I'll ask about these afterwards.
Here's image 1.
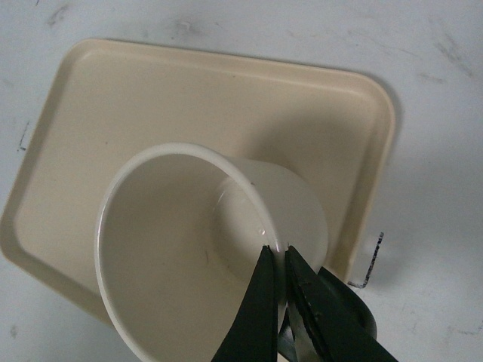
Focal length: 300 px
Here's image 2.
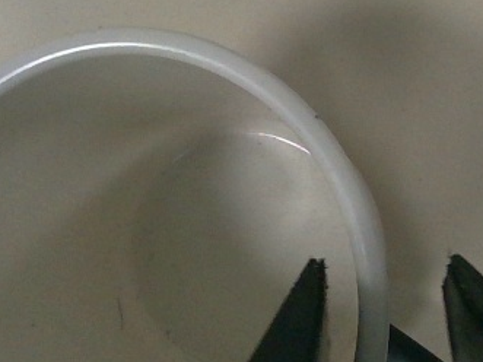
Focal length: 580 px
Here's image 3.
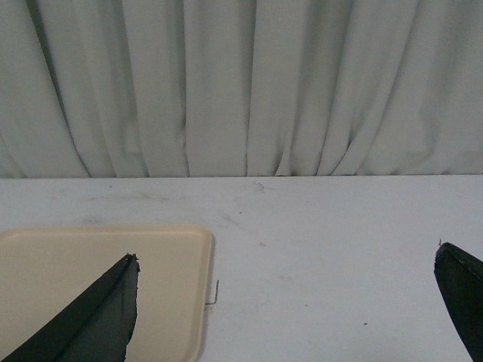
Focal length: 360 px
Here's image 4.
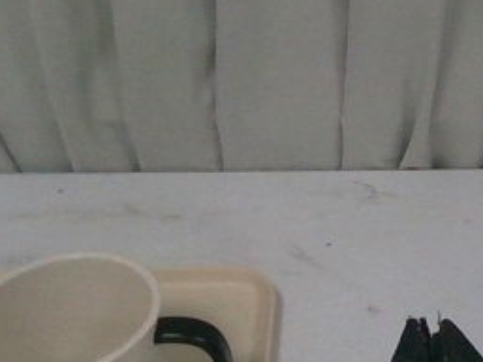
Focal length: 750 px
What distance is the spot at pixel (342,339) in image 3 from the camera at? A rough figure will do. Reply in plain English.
37 cm or so.
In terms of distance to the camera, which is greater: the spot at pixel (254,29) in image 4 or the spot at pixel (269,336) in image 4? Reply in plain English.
The spot at pixel (254,29) in image 4, it's more distant.
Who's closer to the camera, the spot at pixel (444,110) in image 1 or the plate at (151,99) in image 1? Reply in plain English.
That's the spot at pixel (444,110) in image 1.
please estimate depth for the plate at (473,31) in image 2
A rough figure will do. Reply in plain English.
Approximately 17 cm.
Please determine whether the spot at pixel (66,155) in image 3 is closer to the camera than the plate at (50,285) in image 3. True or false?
False.
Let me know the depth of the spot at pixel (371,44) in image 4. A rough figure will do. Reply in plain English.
The spot at pixel (371,44) in image 4 sits about 54 cm away.
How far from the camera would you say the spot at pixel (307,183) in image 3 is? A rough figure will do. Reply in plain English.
62 cm from the camera.
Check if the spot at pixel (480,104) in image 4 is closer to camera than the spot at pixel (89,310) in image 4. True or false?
False.
